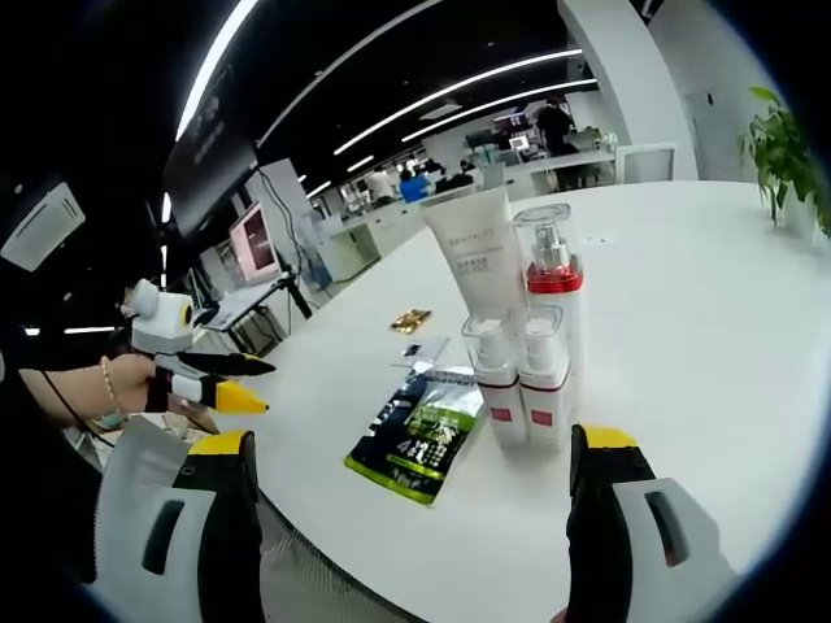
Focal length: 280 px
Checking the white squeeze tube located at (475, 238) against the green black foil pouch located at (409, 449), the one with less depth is the white squeeze tube.
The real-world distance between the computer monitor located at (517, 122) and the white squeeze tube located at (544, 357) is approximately 511 cm.
